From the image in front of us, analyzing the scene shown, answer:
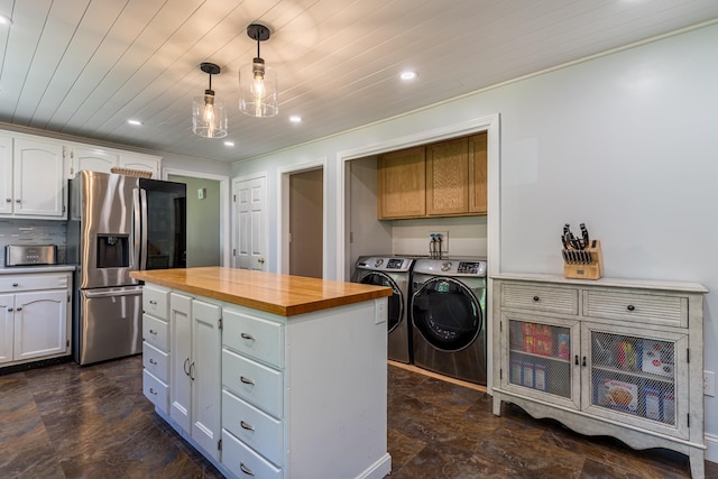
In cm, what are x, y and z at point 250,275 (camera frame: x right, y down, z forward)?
(-72, 24, 237)

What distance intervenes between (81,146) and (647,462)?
518 centimetres

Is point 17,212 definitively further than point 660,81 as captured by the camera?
Yes

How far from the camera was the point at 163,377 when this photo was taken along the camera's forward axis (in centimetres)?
219

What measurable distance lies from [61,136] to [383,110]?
3.42 metres

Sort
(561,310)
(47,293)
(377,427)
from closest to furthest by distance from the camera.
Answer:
(377,427) < (561,310) < (47,293)

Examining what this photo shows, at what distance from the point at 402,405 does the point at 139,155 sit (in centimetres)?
382

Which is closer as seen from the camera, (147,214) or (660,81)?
(660,81)

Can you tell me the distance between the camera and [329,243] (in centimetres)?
387

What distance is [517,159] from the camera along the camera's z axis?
8.41 feet

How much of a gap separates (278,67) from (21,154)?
2.83m

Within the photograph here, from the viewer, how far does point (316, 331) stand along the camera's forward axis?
57.4 inches

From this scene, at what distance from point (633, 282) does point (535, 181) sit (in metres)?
0.88

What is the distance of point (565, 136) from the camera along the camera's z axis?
7.75 feet

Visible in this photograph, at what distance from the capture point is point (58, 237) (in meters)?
3.82

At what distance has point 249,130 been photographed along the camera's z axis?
365 centimetres

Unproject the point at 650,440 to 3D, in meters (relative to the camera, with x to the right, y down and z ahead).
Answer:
(1.51, 1.04, 1.85)

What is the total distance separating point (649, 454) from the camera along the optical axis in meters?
1.96

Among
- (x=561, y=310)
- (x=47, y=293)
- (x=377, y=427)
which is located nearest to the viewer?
(x=377, y=427)

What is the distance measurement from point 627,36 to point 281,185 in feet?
11.6

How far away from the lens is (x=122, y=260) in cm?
357

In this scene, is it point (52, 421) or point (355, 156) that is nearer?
point (52, 421)

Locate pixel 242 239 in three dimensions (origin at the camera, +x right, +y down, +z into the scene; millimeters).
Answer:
(-1643, 0, 5059)
